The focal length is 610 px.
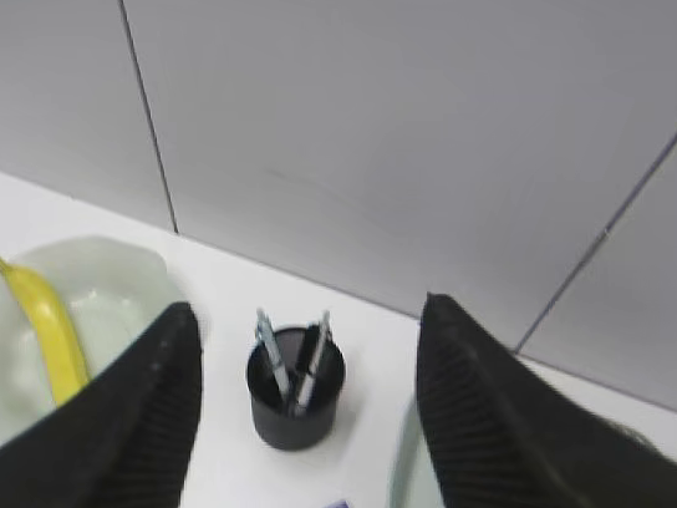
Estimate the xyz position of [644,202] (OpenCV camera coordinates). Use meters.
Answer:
(0.212, -0.036, 0.434)

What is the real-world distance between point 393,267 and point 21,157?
1.501 feet

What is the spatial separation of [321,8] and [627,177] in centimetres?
23.7

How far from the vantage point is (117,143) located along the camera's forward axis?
615mm

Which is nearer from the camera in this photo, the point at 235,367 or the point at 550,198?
the point at 550,198

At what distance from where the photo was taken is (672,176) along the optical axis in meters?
0.41

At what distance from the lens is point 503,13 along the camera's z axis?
14.14 inches

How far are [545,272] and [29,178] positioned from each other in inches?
23.89

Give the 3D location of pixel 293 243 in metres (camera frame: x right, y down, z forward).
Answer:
(-0.048, -0.011, 0.644)

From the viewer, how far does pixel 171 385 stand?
0.10 metres

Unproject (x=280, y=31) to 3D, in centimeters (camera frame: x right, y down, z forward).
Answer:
(-4.1, -15.8, 42.7)

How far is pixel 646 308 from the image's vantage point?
0.52m

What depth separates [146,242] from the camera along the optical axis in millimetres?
708

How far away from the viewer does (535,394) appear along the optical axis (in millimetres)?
87

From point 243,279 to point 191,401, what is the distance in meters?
0.58

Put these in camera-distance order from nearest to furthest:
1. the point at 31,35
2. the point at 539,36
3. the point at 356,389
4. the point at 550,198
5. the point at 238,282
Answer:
the point at 539,36
the point at 550,198
the point at 31,35
the point at 356,389
the point at 238,282

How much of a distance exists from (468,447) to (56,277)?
2.050 ft

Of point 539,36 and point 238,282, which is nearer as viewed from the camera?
point 539,36

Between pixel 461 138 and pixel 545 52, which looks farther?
pixel 461 138

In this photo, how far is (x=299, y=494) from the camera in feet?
1.82

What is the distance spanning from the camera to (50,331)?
23.13 inches

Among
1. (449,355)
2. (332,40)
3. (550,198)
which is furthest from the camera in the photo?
(550,198)

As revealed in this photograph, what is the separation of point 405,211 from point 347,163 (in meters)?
0.07
